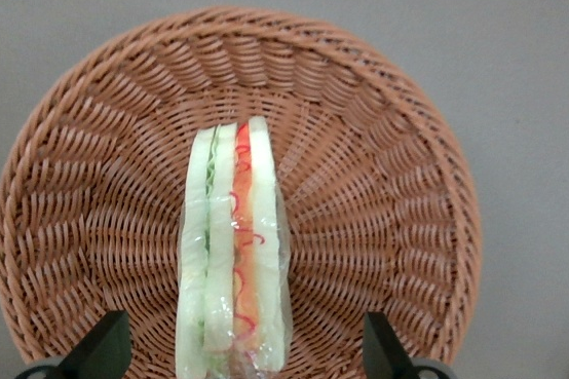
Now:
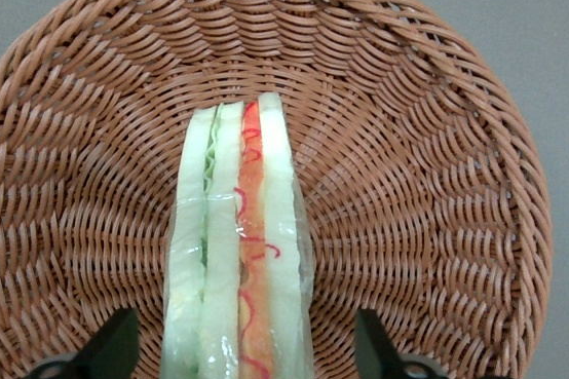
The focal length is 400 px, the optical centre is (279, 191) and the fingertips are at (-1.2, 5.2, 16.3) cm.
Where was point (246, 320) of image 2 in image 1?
[239, 288]
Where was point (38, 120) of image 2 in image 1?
[73, 140]
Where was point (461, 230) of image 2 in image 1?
[415, 225]
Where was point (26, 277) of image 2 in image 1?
[60, 267]
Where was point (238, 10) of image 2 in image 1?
[232, 52]
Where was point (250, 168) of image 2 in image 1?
[241, 177]
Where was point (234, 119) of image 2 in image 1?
[229, 138]
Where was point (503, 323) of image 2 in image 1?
[446, 298]
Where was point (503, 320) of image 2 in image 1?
[446, 297]
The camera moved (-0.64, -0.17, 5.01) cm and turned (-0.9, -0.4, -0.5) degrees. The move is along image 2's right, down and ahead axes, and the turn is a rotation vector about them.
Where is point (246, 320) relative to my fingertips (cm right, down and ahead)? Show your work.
In image 1: (239, 288)
Lens distortion: small
Without the rotation = (239, 288) rotated by (0.9, 0.4, 0.5) degrees = (241, 281)
Shift in y = 281 - 320 = -39 px
Pixels from centre = 281 - 191 = 90 px
Depth = (focal length * move down - pixels from centre * move ahead) / shift = (400 * (-0.17) - 90 * 5.01) / (-39) = (-68 - 450.9) / (-39) = -518.9 / (-39) = 13.3 cm
Right of the camera = (x - centre x) * depth / focal length = (246 - 279) * 13.3 / 400 = -1.1 cm
Down from the camera = (y - centre y) * depth / focal length = (320 - 191) * 13.3 / 400 = 4.3 cm
Offset = (right, down, depth) - fingertips = (-1.1, 4.3, 13.3) - (-1.2, 5.2, 16.3) = (0.1, -0.9, -3.0) cm
Would the fingertips close on that exact spot? maybe
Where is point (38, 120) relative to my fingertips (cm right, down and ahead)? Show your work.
In image 1: (73, 140)
Lens distortion: small
Without the rotation = (73, 140) rotated by (0.9, 0.4, 0.5) degrees = (77, 132)
Shift in x = 77 - 38 = 39 px
Pixels from centre = 77 - 279 = -202 px
Depth = (focal length * move right - pixels from centre * move ahead) / shift = (400 * (-0.64) - (-202) * 5.01) / 39 = (-256 - (-1012.02)) / 39 = 756.02 / 39 = 19.4 cm
Right of the camera = (x - centre x) * depth / focal length = (38 - 279) * 19.4 / 400 = -11.7 cm
Down from the camera = (y - centre y) * depth / focal length = (120 - 191) * 19.4 / 400 = -3.4 cm
Offset = (right, down, depth) - fingertips = (-11.7, -3.4, 19.4) - (-1.2, 5.2, 16.3) = (-10.5, -8.6, 3.1) cm
Would the fingertips close on that exact spot? no
